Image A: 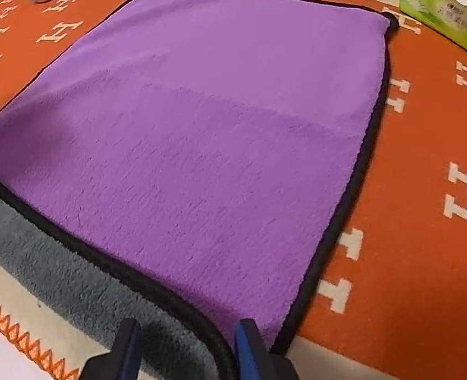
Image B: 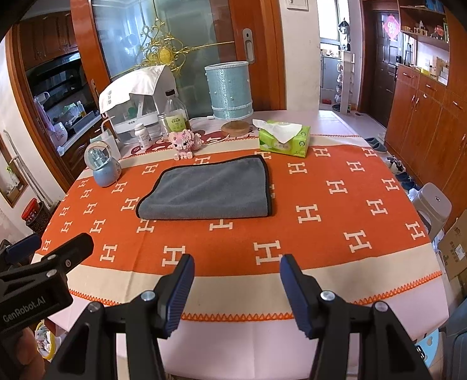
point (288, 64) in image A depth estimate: 24.0 cm
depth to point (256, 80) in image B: 72.7 cm
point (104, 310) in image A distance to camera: 13.1 cm
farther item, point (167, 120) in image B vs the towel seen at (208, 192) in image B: point (167, 120) in image B
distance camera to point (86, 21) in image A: 33.9 cm
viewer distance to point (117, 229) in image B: 40.1 cm
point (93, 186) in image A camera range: 18.8 cm
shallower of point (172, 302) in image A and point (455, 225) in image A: point (172, 302) in image A
